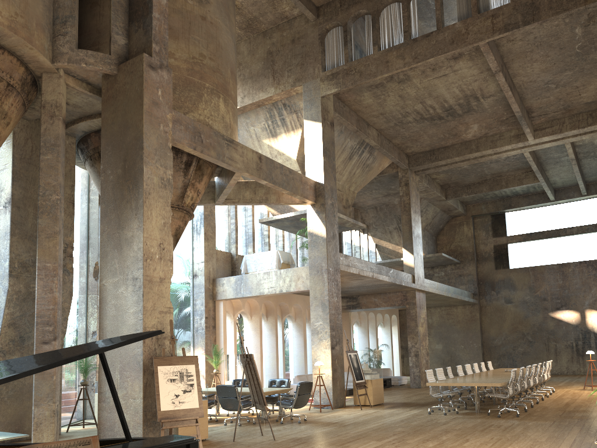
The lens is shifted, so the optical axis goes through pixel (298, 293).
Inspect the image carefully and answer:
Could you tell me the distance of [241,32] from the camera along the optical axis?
52.9ft

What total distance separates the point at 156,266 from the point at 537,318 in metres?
23.5

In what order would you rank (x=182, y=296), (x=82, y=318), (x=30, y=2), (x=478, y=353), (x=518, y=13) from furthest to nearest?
1. (x=182, y=296)
2. (x=82, y=318)
3. (x=478, y=353)
4. (x=518, y=13)
5. (x=30, y=2)

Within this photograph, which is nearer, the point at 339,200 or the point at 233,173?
the point at 233,173

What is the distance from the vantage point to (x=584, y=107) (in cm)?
1710

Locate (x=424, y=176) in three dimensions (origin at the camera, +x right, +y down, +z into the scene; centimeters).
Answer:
(564, -522, 2290)

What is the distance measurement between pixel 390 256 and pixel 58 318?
22044 millimetres

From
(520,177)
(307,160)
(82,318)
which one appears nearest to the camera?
(307,160)

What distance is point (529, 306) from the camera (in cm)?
2674

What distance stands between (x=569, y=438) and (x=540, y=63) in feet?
35.8

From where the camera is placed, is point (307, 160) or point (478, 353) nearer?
point (307, 160)

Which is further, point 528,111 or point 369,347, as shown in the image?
point 369,347

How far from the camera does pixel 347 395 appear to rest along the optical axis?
1757 centimetres

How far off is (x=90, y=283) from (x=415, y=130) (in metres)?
12.3

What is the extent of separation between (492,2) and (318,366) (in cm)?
1014

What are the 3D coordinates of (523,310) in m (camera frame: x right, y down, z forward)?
(11.79, 0.88, 26.89)

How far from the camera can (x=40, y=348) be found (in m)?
8.09

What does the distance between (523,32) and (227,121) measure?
7.88m

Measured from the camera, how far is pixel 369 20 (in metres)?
14.4

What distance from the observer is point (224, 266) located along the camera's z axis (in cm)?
1762

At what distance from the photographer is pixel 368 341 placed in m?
25.7

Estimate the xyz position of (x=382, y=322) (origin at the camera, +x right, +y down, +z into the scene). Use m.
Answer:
(4.66, 1.60, 28.33)

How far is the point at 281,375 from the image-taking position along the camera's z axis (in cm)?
1995
